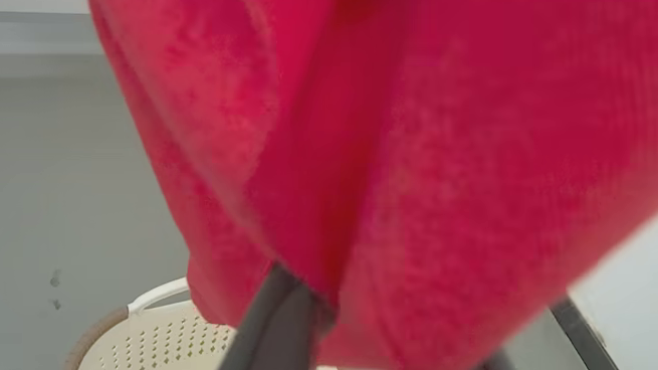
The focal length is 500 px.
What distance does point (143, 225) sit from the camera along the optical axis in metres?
0.683

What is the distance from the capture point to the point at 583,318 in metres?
0.725

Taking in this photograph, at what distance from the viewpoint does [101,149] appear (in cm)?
71.0

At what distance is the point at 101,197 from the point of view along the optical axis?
0.678 m

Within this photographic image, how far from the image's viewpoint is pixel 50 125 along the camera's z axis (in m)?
0.692

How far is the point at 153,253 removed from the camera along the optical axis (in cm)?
66.2

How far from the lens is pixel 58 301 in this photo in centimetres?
58.2

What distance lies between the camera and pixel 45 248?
0.611 meters

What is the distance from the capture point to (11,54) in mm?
741
